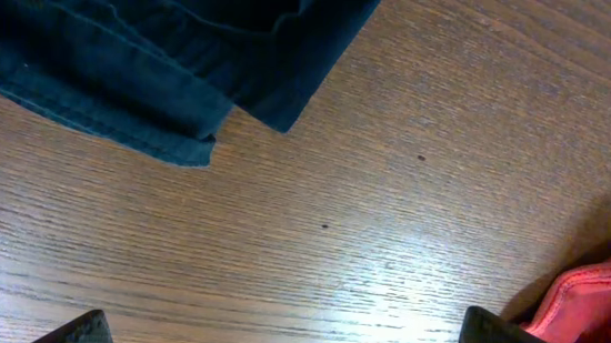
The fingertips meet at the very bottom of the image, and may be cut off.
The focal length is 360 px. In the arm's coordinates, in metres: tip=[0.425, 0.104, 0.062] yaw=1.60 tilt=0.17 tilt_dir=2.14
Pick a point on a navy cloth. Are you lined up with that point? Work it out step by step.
Navy cloth: at (154, 56)
Where the gripper would land: (264, 219)
Gap right in the picture ≈ -0.032 m
Gap up in the picture ≈ 0.067 m
Picture right, in the arm's axes = (cos(yaw), sin(yaw)) = (cos(1.60), sin(1.60)) = (-0.029, 1.000)
Picture up, in the arm's axes = (-sin(yaw), cos(yaw)) = (-1.000, -0.029)
Move = gap right × picture right + gap up × picture up = -0.032 × (-0.029, 1.000) + 0.067 × (-1.000, -0.029) = (-0.066, -0.034) m
New position = tip + move = (0.425, 0.104) + (-0.066, -0.034) = (0.359, 0.070) m
Distance to move = √((-0.066)² + (-0.034)²) = 0.074 m
Lined up (within 0.02 m)? 0.074 ≥ 0.02, so no
